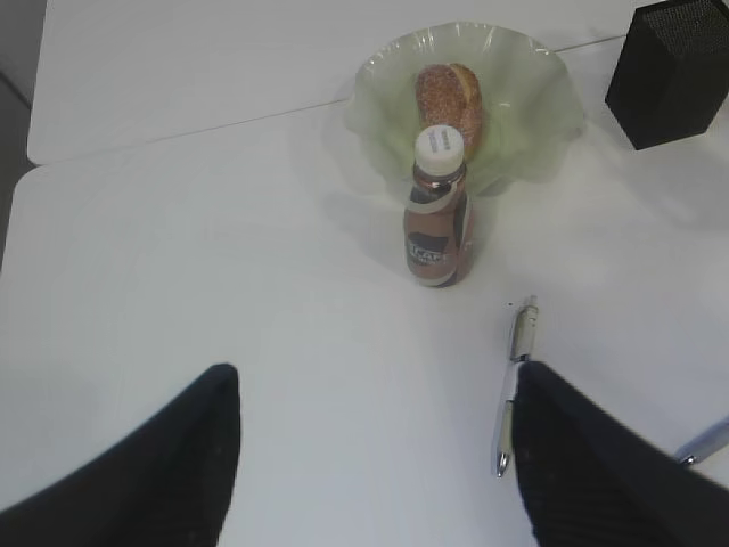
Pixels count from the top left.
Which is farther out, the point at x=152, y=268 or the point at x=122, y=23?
the point at x=122, y=23

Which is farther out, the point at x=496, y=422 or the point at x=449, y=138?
the point at x=496, y=422

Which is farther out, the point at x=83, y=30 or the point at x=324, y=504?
the point at x=83, y=30

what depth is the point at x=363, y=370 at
460 millimeters

